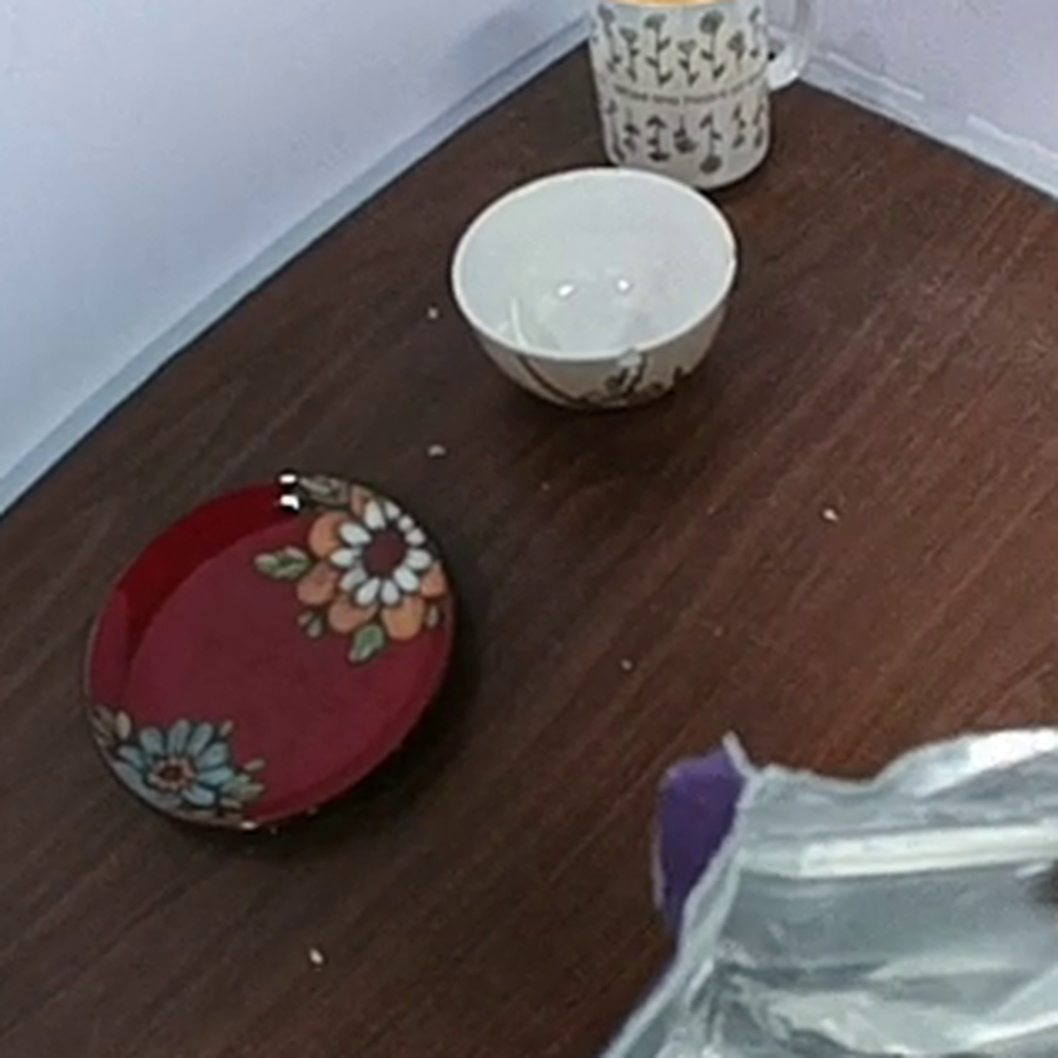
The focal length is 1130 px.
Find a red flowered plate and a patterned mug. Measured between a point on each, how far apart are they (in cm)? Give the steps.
Red flowered plate: at (266, 651), depth ≈ 45.5 cm
Patterned mug: at (684, 61), depth ≈ 45.3 cm
Difference across the image ≈ 32.8 cm
Depth difference = 45.5 − 45.3 = 0.2 cm
Distance = √(difference across the image² + depth difference²) = √(32.8² + 0.2²) = 32.8 cm
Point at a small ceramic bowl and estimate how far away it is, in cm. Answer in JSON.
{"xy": [594, 272], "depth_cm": 47.9}
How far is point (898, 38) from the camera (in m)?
0.55
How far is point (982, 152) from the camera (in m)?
0.52
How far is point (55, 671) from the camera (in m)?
0.49
